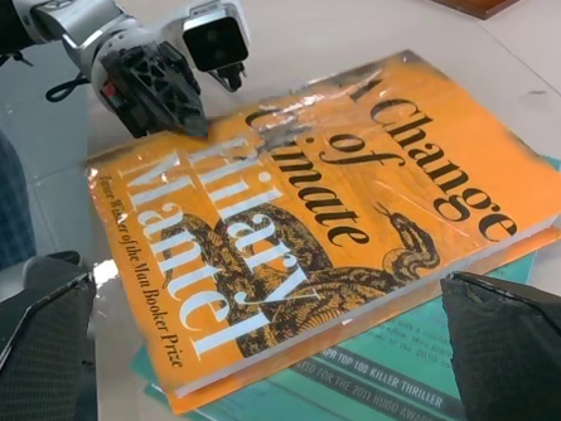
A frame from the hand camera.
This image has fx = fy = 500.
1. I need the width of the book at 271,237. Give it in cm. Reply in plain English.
It measures about 26.0 cm.
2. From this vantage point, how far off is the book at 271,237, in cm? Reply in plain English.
29.0 cm.
